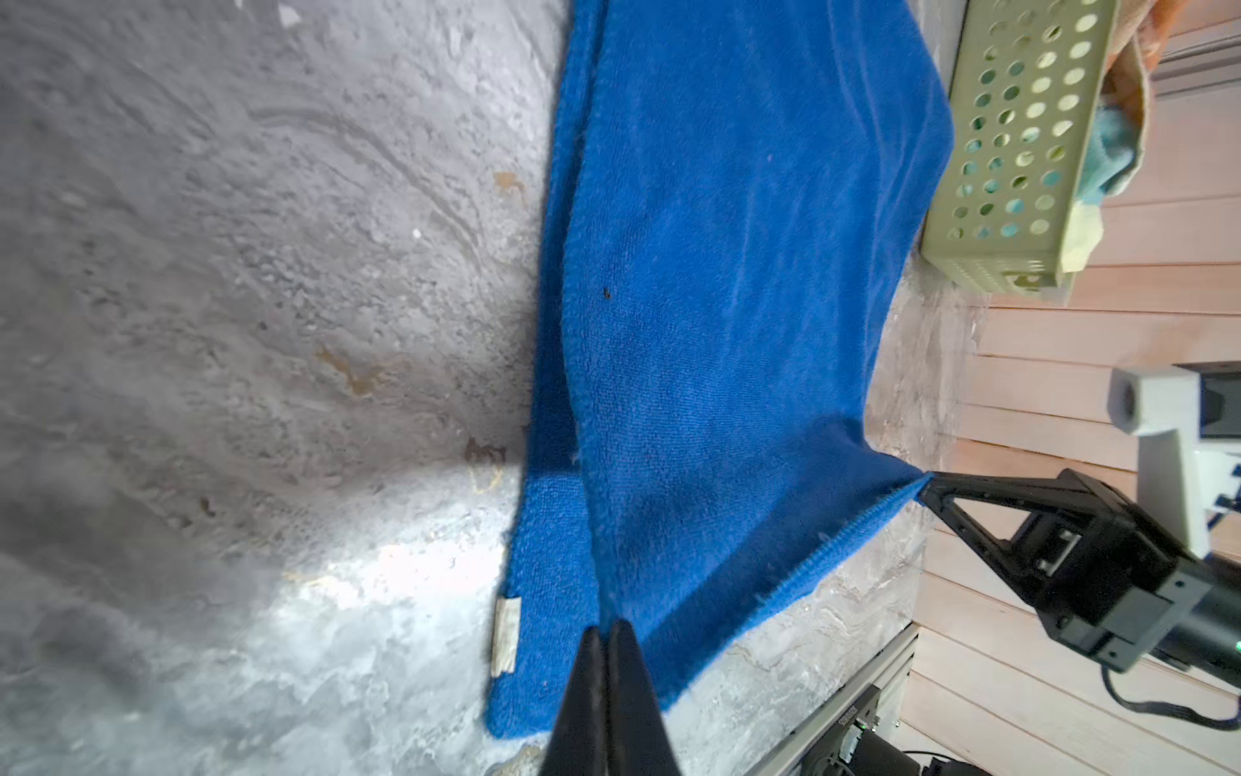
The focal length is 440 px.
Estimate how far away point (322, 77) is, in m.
0.090
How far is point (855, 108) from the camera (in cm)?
21.0
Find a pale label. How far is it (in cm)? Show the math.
Pixel: (505, 634)
Edge pixels: (503, 673), (508, 598)
Size in pixels = √((508 - 503)² + (673 - 598)²) = 75 px
Physical size ≈ 2.4 cm
Depth = focal length × physical size / size in pixels = 440 × 2.4 / 75 = 14.1 cm
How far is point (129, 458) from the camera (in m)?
0.081
